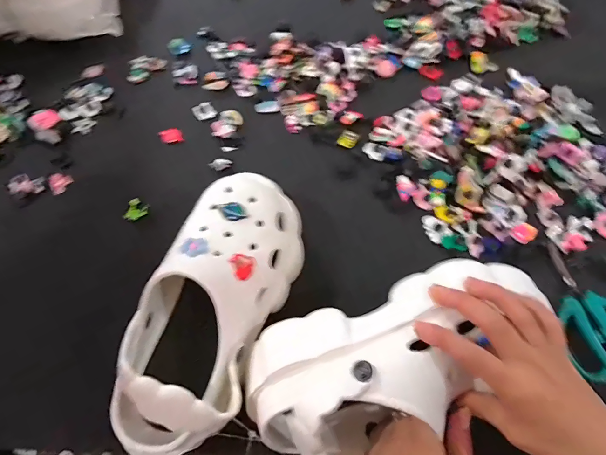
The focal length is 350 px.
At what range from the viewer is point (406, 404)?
0.25 m

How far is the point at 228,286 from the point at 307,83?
35.0 centimetres

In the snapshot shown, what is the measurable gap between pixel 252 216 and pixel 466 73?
431 millimetres

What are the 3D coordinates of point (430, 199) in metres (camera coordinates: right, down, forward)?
(0.162, -0.036, 0.438)

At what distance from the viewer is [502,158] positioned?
43.0cm

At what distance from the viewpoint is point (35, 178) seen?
0.44 meters

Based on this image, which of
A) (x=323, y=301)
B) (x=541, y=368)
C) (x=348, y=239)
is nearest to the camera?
(x=541, y=368)

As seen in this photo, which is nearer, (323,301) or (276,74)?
(323,301)

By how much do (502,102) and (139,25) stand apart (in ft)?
1.93

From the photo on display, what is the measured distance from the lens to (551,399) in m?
0.23

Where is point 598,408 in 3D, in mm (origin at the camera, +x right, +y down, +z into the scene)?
(206, 126, 237)

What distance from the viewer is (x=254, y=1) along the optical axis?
702 mm

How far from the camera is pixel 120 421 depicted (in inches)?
10.76

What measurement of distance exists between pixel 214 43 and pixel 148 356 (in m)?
0.47

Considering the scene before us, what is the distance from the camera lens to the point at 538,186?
1.452 ft

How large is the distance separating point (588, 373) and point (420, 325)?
0.24 meters

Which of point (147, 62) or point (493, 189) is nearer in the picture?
point (493, 189)

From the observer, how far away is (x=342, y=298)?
15.03 inches

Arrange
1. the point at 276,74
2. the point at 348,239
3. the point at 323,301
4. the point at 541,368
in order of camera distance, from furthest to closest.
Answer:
the point at 276,74, the point at 348,239, the point at 323,301, the point at 541,368

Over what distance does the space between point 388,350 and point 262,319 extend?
11.9cm

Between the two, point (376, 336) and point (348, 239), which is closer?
point (376, 336)

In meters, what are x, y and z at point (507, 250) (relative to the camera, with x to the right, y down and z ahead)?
(0.245, 0.027, 0.411)

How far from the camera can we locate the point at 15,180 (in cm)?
43.5
